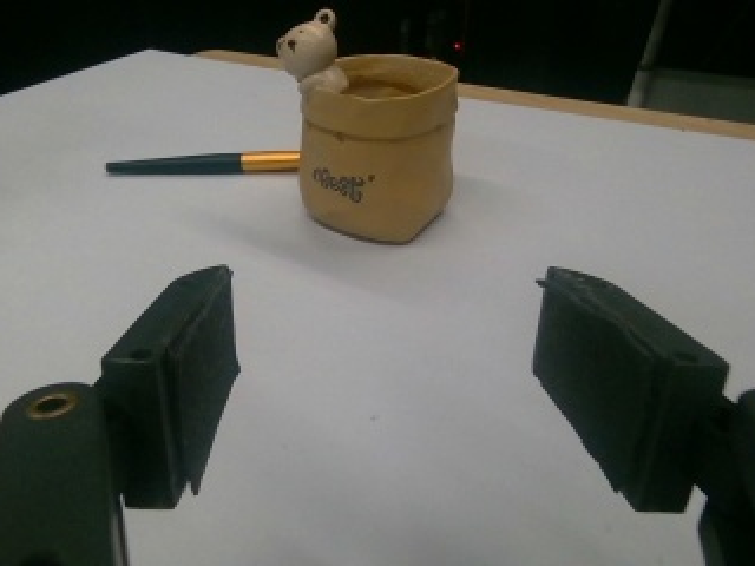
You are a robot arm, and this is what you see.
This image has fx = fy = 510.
In the real world, how wide is the tan bag-shaped pot? Approximately 2.9 inches.
what depth is the tan bag-shaped pot at Approximately 9.1 inches.
